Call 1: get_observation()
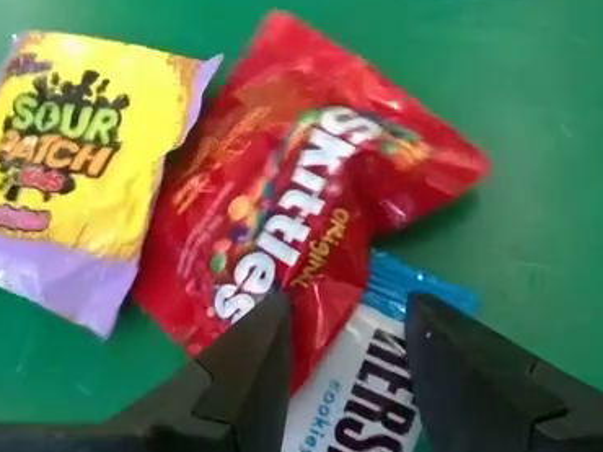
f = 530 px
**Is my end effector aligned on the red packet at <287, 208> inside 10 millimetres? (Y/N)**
N

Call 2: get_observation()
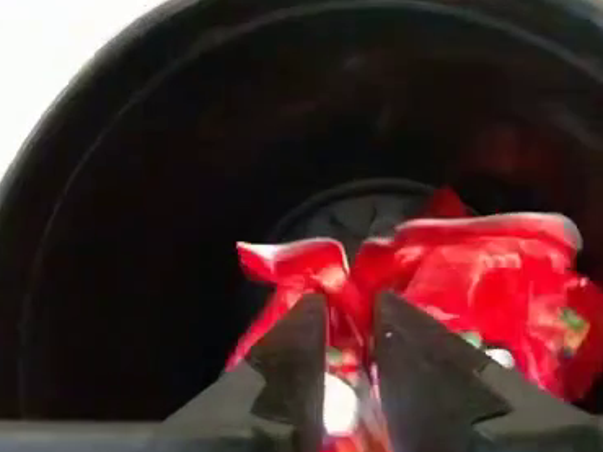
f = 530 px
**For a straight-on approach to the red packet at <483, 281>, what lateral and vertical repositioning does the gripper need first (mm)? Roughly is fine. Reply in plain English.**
Translate 30 millimetres to the right and 3 millimetres up.

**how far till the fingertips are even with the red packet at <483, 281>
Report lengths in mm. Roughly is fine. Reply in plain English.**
About 12 millimetres.

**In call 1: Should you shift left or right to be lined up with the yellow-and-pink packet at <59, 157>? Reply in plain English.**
For the yellow-and-pink packet at <59, 157>, it's left.

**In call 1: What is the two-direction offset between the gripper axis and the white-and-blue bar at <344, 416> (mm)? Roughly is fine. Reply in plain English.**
Move 2 millimetres to the left and 21 millimetres down to align with the white-and-blue bar at <344, 416>.

